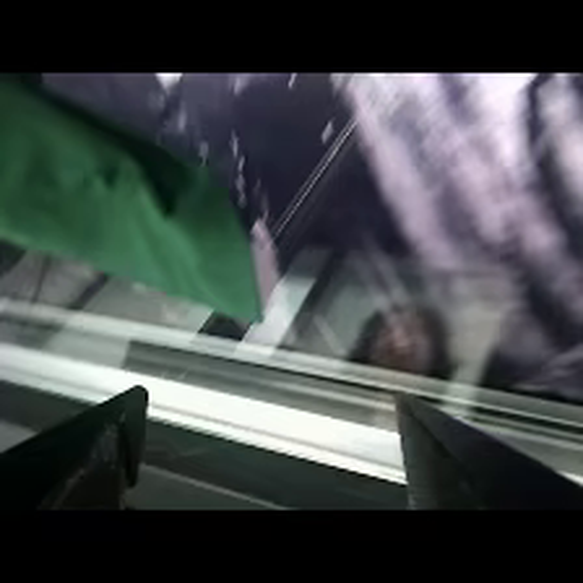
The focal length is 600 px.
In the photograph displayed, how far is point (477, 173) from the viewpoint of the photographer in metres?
0.222

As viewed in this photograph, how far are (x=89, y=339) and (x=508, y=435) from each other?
25.9 centimetres

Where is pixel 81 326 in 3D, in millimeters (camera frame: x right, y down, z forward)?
(-112, 2, 388)

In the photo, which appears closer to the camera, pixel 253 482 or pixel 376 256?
pixel 376 256

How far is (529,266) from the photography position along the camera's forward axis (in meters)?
0.235

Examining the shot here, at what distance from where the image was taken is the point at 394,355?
11.61 inches

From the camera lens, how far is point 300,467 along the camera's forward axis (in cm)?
36.7

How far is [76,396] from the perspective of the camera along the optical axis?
0.448 meters

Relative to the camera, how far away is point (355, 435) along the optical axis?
34.4 centimetres

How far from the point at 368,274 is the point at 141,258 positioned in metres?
0.119

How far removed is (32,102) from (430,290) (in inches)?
7.97

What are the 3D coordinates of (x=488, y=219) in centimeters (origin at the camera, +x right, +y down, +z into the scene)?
(9.0, -4.0, 23.1)

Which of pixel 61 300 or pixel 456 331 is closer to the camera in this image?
pixel 456 331

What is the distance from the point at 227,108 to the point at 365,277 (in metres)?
0.095

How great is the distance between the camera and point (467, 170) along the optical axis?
0.223m

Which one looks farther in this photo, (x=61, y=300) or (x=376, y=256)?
(x=61, y=300)

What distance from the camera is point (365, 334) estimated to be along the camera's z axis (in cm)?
29.4

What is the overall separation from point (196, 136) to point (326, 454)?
204 millimetres

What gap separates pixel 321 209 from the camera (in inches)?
10.21

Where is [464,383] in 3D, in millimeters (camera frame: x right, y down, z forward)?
(101, 29, 287)

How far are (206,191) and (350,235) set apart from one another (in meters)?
0.069
